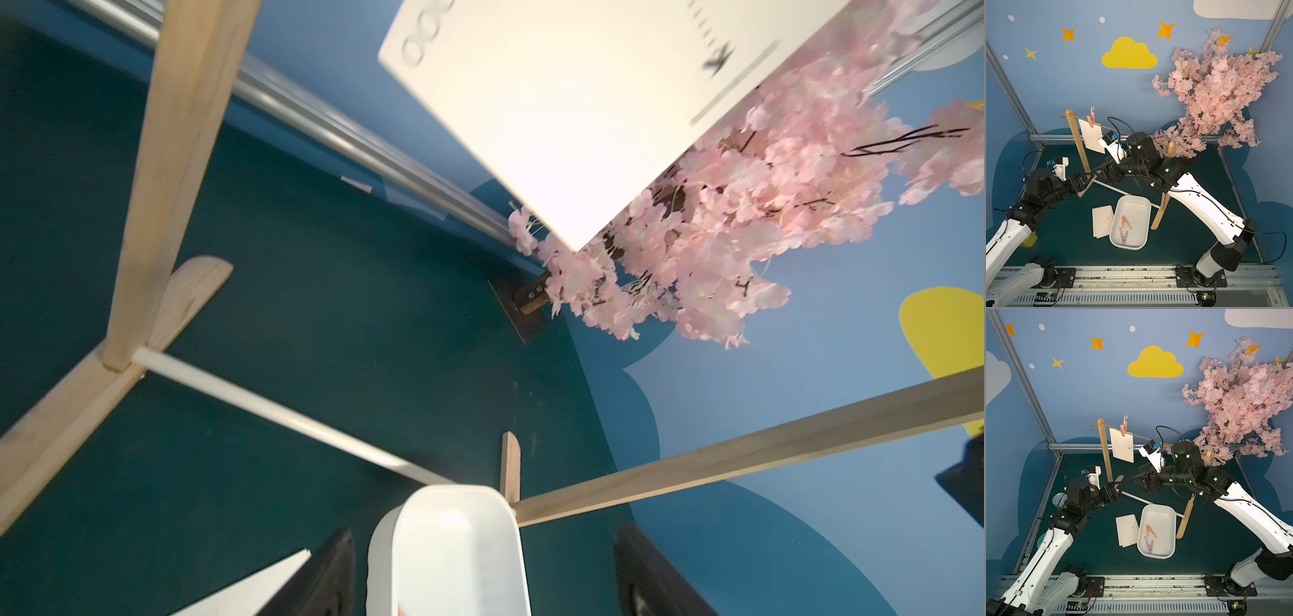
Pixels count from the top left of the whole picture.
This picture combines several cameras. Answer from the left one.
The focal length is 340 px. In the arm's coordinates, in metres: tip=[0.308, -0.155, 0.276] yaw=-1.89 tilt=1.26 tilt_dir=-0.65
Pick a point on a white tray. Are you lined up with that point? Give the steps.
White tray: pixel (453, 550)
Where the gripper would land, going straight down: (227, 575)
Error right in the picture ~ 0.203 m
Error up in the picture ~ 0.029 m
Picture right, in the arm's axes = (cos(yaw), sin(yaw)) = (cos(-1.89), sin(-1.89)) = (-0.314, -0.949)
Picture up, in the arm's axes = (-sin(yaw), cos(yaw)) = (0.949, -0.314)
Move = error right * picture right + error up * picture up = 0.203 * (-0.314, -0.949) + 0.029 * (0.949, -0.314) = (-0.036, -0.202) m
New position = tip + move = (0.308, -0.155) + (-0.036, -0.202) = (0.272, -0.357) m
Length of the move = sqrt((-0.036)**2 + (-0.202)**2) = 0.205 m
Lined up (within 0.02 m)? 0.205 >= 0.02, so no
